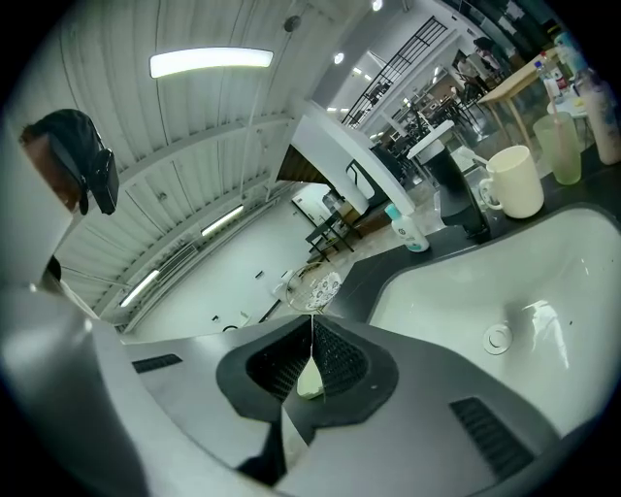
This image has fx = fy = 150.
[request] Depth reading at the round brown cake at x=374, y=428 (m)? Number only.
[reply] not in frame
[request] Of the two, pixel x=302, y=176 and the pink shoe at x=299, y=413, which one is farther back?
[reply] not in this picture
